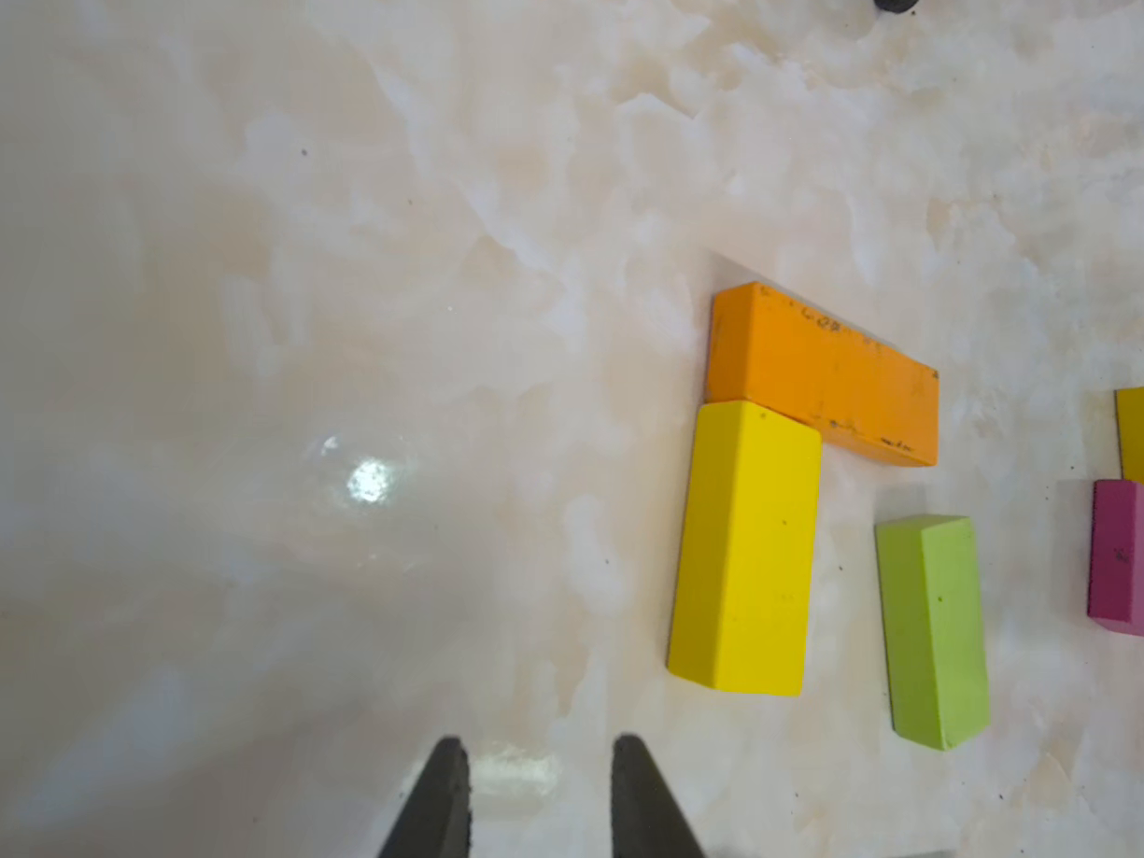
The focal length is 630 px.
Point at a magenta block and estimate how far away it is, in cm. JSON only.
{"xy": [1123, 557], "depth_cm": 27.3}
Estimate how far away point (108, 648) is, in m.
0.09
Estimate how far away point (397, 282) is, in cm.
11.6
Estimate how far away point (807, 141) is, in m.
0.19
